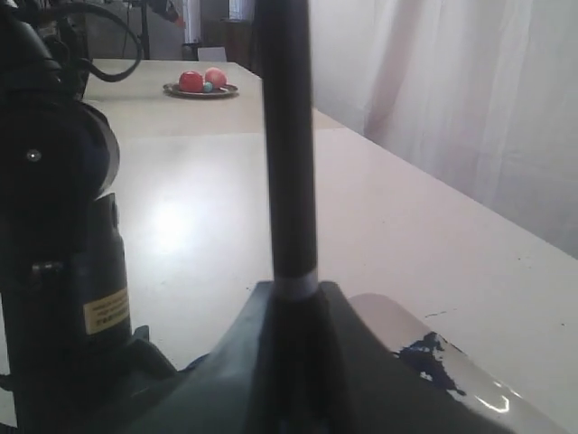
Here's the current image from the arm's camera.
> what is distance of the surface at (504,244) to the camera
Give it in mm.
670 millimetres.
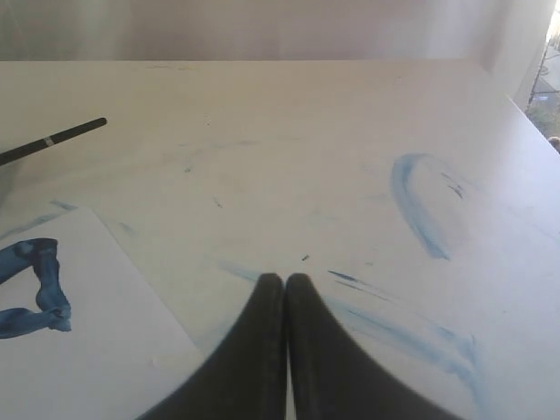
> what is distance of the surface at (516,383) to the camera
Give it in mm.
270 millimetres.
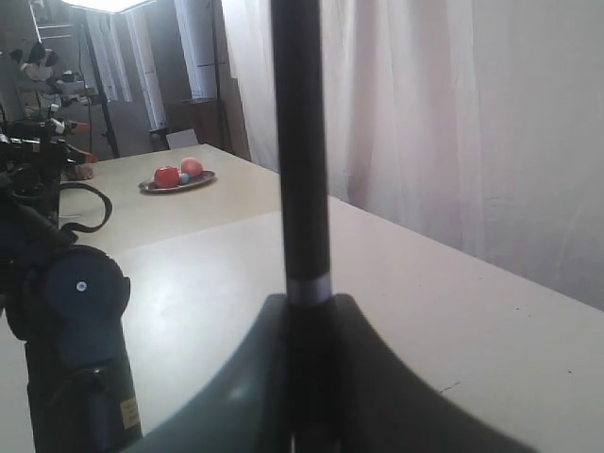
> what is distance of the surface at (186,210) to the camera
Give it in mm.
1360 millimetres.
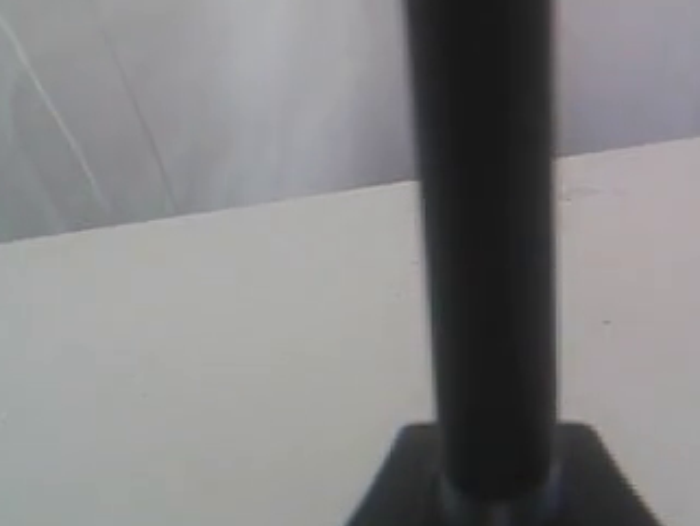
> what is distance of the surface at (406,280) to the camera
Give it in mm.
521 millimetres.
